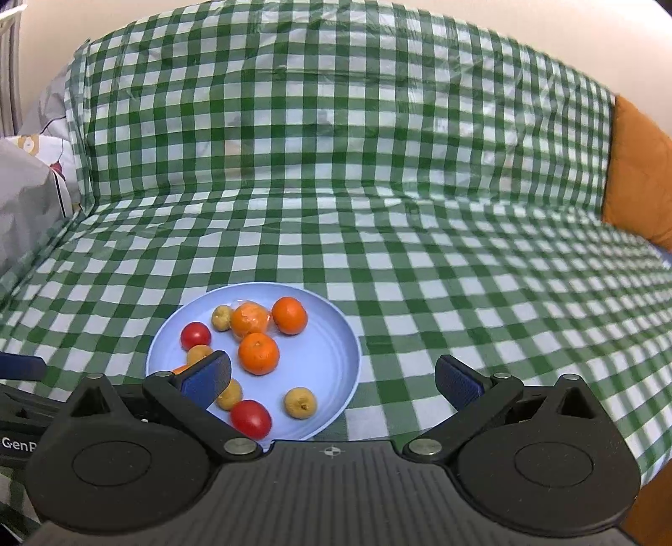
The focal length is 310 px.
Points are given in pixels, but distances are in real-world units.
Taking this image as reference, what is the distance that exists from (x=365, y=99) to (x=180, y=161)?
395mm

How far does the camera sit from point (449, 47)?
0.509 meters

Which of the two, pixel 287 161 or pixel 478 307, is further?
pixel 287 161

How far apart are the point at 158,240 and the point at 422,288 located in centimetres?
40.7

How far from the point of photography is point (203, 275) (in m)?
0.394

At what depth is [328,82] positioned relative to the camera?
532 millimetres

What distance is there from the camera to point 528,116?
1.886 ft

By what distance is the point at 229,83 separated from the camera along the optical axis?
1.617 feet

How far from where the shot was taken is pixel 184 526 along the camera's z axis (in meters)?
0.033

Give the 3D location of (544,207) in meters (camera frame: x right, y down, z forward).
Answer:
(0.526, -0.182, 0.641)

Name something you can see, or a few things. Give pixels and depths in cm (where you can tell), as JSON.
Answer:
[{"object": "orange cushion", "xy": [639, 177]}, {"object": "light blue plate", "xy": [332, 357], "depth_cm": 29.8}]

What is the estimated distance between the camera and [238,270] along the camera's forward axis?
1.323 ft

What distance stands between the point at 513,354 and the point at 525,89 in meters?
0.652

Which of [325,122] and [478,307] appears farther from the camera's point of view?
[325,122]

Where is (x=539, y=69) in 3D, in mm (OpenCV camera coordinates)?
(523, -537, 528)

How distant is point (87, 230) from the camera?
1.515ft

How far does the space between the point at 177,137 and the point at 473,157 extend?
0.634m

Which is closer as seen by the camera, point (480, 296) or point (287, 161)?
point (480, 296)
